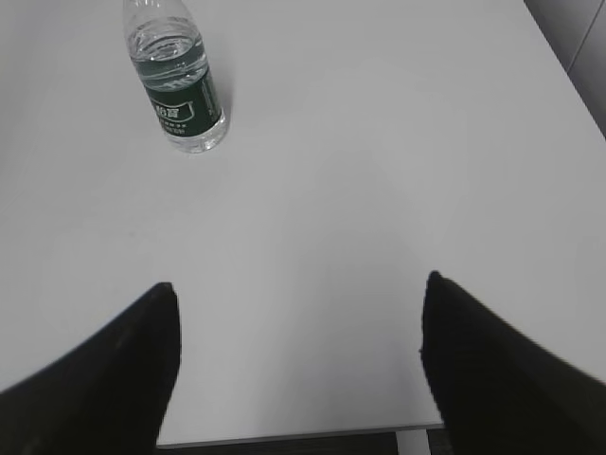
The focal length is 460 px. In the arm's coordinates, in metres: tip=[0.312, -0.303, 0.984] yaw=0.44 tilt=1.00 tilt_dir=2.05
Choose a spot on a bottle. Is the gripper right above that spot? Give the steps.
Bottle: pixel (165, 46)
Going straight down, the gripper lands at: (315, 427)
Offset right in the picture ≈ -0.105 m
Offset up in the picture ≈ 0.255 m
Picture right, in the arm's axes = (cos(yaw), sin(yaw)) = (cos(0.44), sin(0.44)) = (0.905, 0.426)
Picture up, in the arm's axes = (-sin(yaw), cos(yaw)) = (-0.426, 0.905)
Move = offset right × picture right + offset up × picture up = -0.105 × (0.905, 0.426) + 0.255 × (-0.426, 0.905) = (-0.204, 0.186) m
Goal = tip + move = (0.312, -0.303) + (-0.204, 0.186) = (0.108, -0.117) m
Distance to move = √((-0.204)² + 0.186²) = 0.276 m
Lined up (within 0.02 m)? 0.276 ≥ 0.02, so no
